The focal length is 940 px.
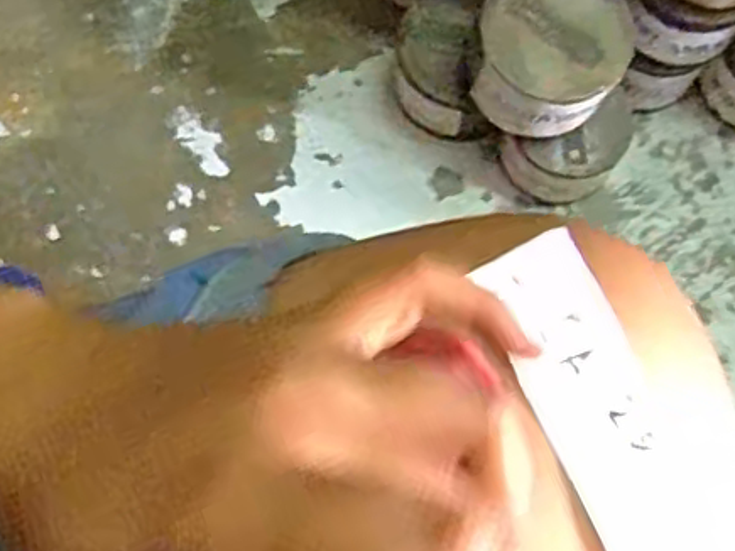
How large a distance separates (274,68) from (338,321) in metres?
0.38

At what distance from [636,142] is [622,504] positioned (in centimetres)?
32.7

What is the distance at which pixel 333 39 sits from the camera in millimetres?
568

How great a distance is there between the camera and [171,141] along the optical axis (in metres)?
0.55

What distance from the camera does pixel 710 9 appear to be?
45.4 centimetres

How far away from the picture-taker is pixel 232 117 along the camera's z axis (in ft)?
1.83

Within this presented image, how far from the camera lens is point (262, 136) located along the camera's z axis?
1.813ft

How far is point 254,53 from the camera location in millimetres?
567

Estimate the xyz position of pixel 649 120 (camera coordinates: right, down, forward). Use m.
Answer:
(0.165, -0.091, 0.552)

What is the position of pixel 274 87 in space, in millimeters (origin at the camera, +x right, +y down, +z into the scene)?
(-56, -114, 563)

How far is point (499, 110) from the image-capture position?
478 mm

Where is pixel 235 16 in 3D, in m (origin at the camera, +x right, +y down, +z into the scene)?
(-0.082, -0.160, 0.573)

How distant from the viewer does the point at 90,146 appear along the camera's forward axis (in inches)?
21.81

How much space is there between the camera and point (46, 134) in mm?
555
